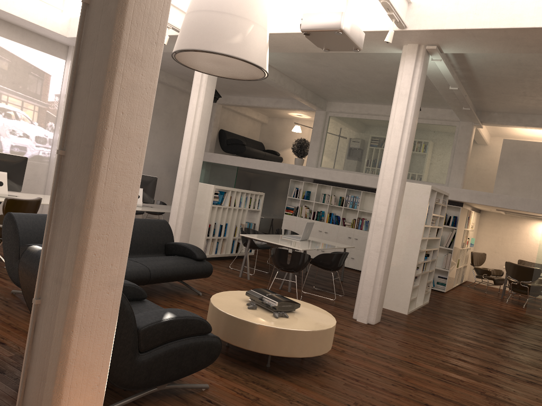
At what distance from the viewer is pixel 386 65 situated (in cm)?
1081

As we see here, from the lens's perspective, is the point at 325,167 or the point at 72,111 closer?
the point at 72,111

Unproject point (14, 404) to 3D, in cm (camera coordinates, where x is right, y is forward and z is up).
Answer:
(-207, 377, -162)

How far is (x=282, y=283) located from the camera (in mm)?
9891

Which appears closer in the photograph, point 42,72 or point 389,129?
point 389,129

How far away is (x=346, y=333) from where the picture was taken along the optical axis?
7.51 meters

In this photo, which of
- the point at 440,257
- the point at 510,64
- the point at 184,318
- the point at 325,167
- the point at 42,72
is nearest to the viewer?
the point at 184,318

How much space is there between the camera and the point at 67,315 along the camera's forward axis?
283cm

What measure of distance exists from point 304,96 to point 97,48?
1219 cm

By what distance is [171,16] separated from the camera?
9.66 m

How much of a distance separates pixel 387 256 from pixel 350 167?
7.67 metres

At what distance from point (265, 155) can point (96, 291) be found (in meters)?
17.0

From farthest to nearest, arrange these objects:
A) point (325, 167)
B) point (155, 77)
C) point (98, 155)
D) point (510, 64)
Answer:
point (325, 167)
point (510, 64)
point (155, 77)
point (98, 155)

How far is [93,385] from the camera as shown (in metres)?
3.05

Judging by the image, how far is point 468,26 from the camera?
712cm

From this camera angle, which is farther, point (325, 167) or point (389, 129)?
point (325, 167)

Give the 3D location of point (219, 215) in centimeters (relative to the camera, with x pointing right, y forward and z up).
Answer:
(-129, 1181, -31)

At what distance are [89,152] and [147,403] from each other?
8.15 ft

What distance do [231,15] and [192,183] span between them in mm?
5308

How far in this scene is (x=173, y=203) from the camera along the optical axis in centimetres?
1078

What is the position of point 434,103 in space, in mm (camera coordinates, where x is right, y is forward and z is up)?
(4732, 13601, 2891)

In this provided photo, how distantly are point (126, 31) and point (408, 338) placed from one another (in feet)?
22.4

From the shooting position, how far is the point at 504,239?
16584 mm
